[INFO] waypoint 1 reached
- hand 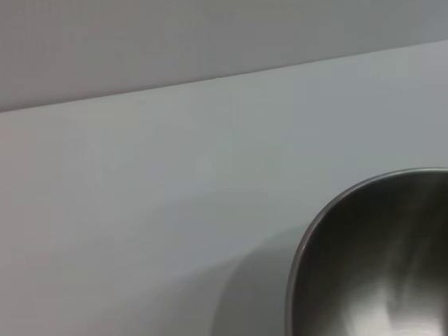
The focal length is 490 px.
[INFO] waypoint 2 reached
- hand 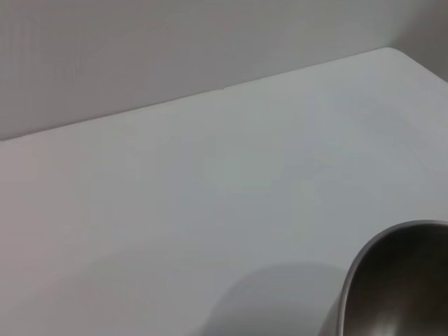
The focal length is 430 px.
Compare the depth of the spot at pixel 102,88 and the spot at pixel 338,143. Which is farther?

spot at pixel 338,143

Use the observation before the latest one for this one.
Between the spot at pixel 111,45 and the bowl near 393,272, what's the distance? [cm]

26.2

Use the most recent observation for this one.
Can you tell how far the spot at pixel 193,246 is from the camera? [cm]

33.6

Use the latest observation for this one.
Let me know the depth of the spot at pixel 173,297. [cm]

30.3

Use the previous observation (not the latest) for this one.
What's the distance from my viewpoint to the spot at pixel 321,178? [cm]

38.7

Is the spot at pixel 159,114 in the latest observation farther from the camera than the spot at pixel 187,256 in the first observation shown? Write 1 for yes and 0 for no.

1

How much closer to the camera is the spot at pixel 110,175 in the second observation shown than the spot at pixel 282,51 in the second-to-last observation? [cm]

10.5

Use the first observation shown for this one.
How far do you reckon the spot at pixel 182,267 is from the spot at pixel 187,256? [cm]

0.9

